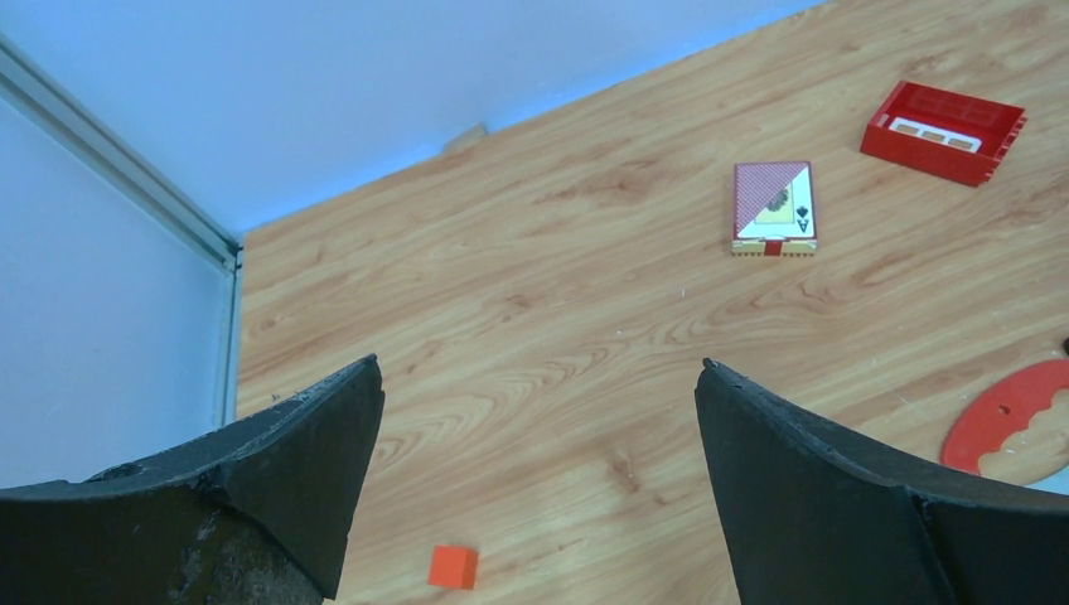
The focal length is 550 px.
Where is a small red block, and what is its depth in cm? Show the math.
Position in the image: (454, 560)
Edge pixels: (431, 564), (475, 570)
Size in pixels = sqrt((475 - 431)^2 + (570 - 564)^2) = 44 px
Physical size ≈ 3.0 cm
Depth = focal length * physical size / size in pixels = 550 * 3.0 / 44 = 37.5 cm
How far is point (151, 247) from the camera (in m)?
0.573
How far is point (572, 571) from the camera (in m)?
0.371
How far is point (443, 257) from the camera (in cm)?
55.4
